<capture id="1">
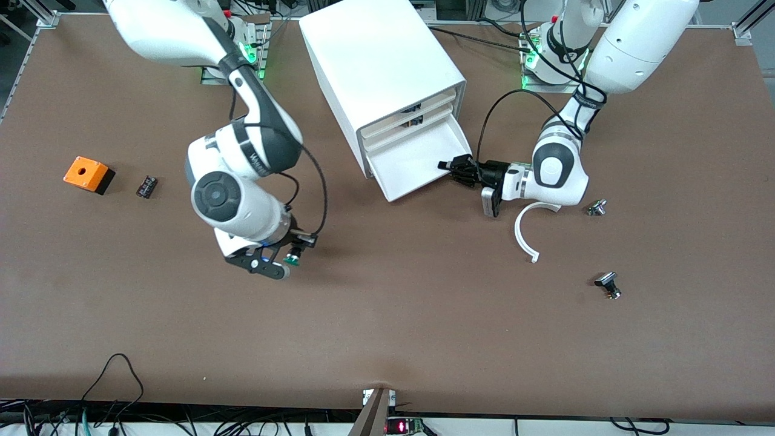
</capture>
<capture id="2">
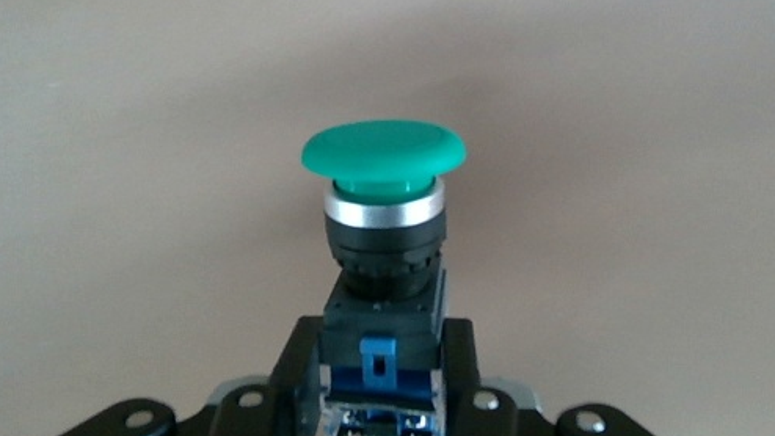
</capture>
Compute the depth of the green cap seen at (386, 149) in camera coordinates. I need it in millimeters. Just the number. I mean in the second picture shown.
139
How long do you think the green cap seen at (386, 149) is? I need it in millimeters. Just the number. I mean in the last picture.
37
